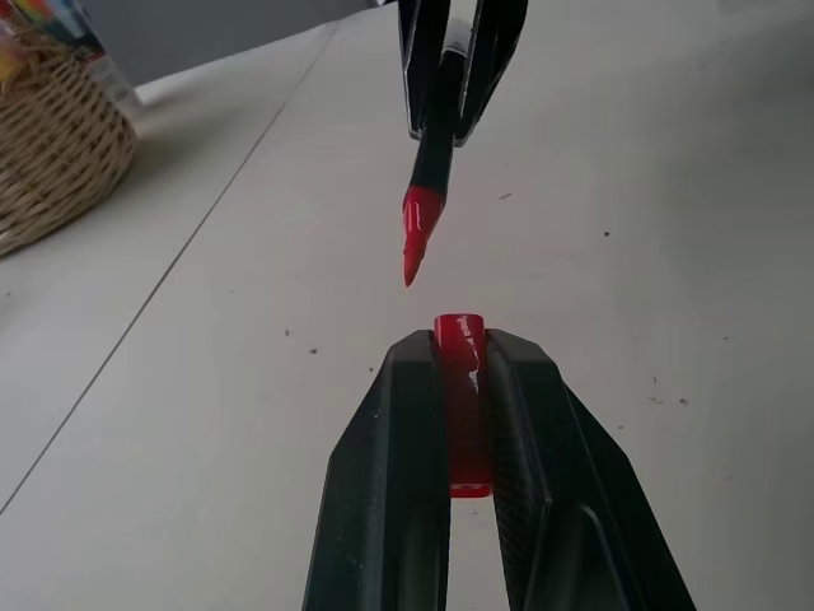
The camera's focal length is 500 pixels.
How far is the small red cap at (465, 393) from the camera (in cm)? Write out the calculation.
Real span ≈ 3.3 cm
Edge pixels: (458, 314), (476, 496)
Apparent span = √((476 − 458)² + (496 − 314)²) = 183 px
Depth = focal length × real span ÷ apparent span = 500 × 3.3 ÷ 183 = 9.0 cm
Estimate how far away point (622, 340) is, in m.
0.160
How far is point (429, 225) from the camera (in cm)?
12.5
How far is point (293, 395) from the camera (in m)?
0.186
